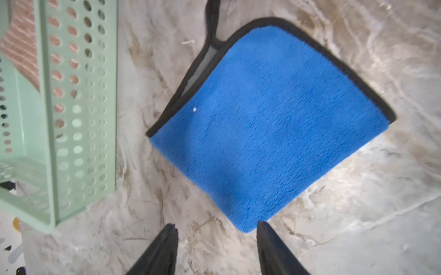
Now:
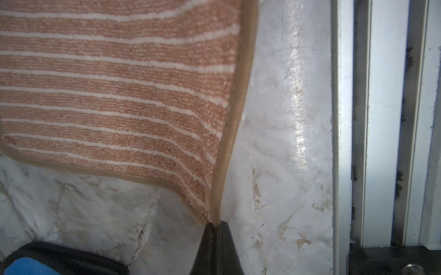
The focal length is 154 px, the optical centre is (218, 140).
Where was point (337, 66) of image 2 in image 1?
out of view
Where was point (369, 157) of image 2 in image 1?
out of view
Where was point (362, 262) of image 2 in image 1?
out of view
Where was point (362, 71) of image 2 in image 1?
out of view
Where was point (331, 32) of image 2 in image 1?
out of view
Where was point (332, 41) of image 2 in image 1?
out of view
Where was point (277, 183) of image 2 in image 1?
out of view
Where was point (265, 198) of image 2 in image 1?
out of view
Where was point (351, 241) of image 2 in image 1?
out of view
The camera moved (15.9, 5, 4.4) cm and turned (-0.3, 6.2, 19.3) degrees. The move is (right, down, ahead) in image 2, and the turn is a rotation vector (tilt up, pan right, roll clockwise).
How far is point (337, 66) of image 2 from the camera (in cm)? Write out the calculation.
Same point in image 1: out of view, so can't triangulate
Depth by eye ≈ 10.3 cm
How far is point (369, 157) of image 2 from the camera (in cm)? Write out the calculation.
Same point in image 1: out of view, so can't triangulate
Depth by eye ≈ 11.2 cm
